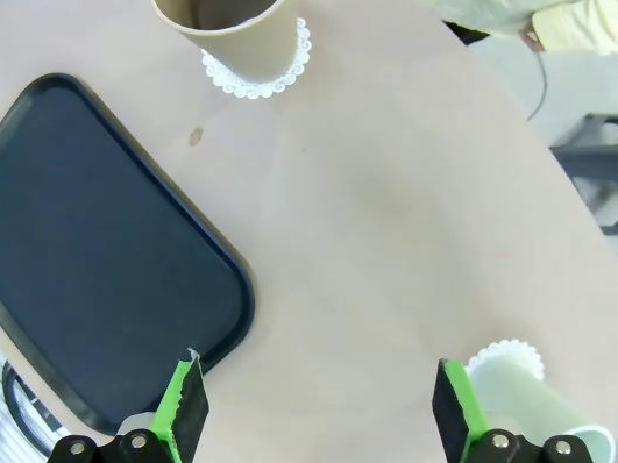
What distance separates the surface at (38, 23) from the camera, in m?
Its depth is about 0.355 m.
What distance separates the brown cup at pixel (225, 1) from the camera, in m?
Its depth is about 0.302 m.
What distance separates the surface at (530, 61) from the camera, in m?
Its depth is about 1.180 m.
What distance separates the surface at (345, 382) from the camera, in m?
Its depth is about 0.385 m.
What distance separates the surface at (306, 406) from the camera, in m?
Its depth is about 0.389 m.
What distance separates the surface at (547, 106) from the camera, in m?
Its depth is about 1.193 m.
